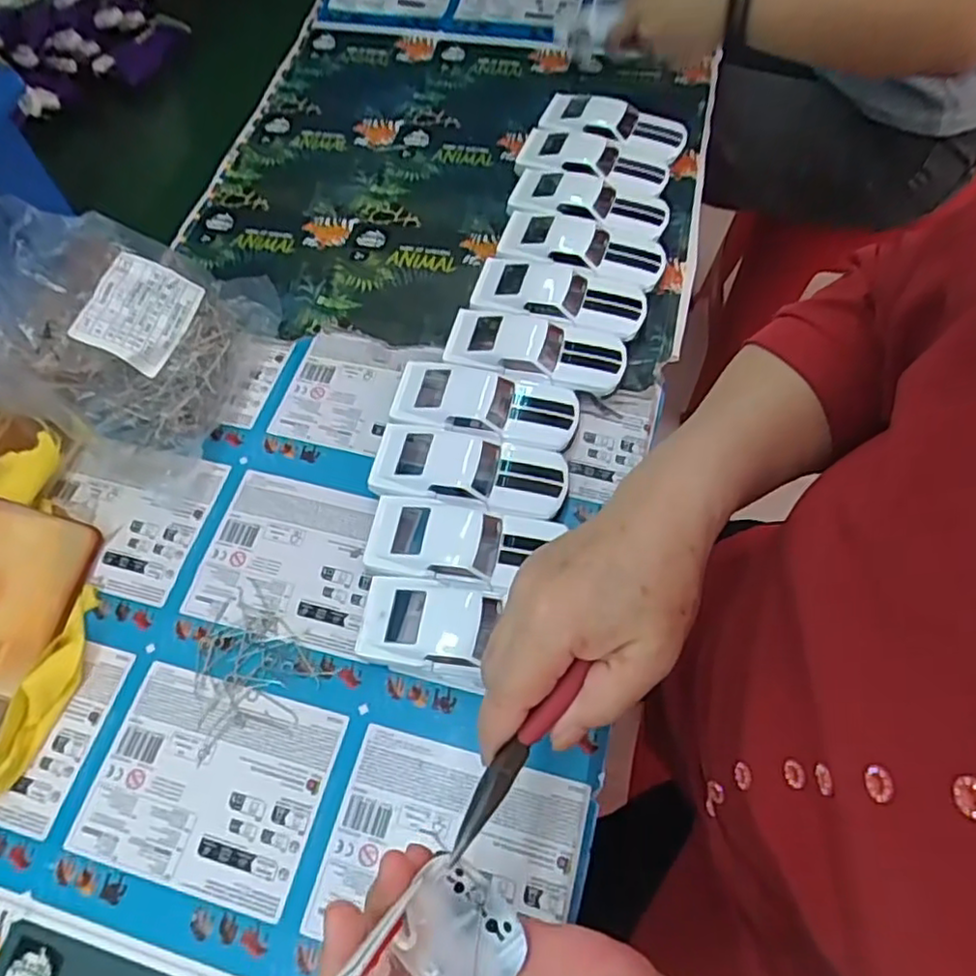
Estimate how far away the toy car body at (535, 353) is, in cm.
49.8
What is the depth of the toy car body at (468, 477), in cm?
46.3
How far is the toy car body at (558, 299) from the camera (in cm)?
52.0
